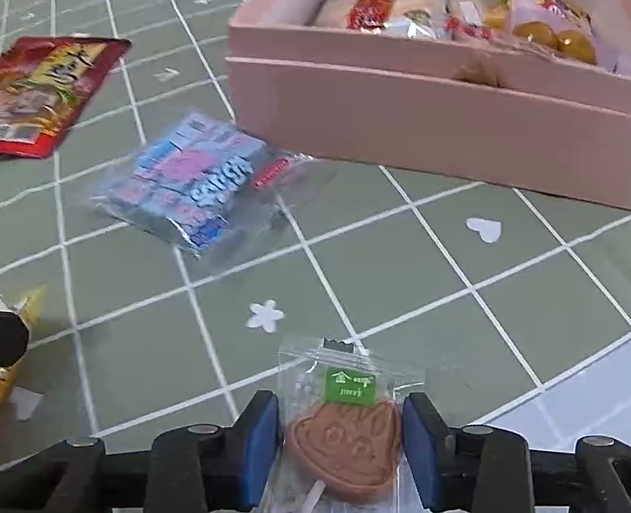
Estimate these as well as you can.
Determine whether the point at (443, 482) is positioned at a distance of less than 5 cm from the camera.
Nope

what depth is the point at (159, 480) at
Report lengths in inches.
3.0 in

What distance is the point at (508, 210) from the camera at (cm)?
23.2 cm

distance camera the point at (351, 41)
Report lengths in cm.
21.0 cm

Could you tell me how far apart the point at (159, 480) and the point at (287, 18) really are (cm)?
26.0 cm

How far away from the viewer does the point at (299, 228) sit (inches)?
9.1 in

